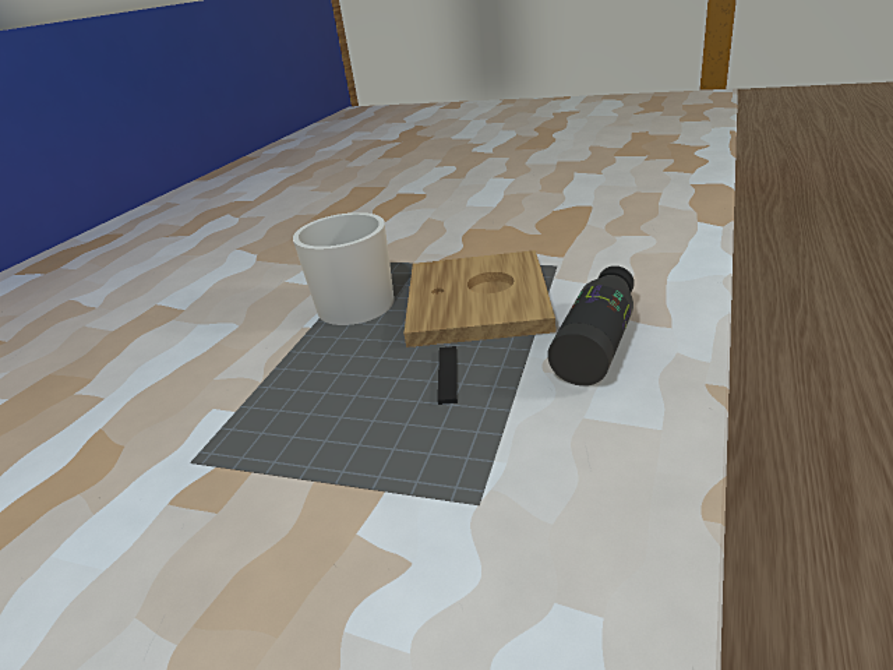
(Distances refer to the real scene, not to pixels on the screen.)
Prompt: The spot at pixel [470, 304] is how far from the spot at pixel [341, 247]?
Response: 12 cm

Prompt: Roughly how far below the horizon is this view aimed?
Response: 31°

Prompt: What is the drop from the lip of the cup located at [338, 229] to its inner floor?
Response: 7 cm

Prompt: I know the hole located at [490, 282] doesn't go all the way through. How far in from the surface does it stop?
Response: 1 cm

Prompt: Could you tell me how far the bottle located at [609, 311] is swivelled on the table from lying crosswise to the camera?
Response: 64°

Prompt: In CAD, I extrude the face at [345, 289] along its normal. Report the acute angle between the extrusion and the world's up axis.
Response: 87°

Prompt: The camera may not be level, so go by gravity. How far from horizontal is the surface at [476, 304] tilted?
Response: 0°

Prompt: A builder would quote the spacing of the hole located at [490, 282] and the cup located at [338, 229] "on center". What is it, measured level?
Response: 13 cm

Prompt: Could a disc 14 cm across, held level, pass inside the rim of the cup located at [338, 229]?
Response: nope

